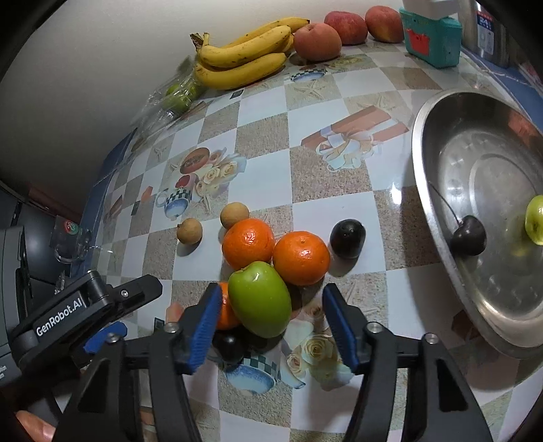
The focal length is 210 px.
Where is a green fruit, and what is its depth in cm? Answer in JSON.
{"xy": [259, 296], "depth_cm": 11.0}
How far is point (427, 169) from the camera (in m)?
0.107
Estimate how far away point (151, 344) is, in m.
0.061
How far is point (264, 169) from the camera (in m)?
0.194
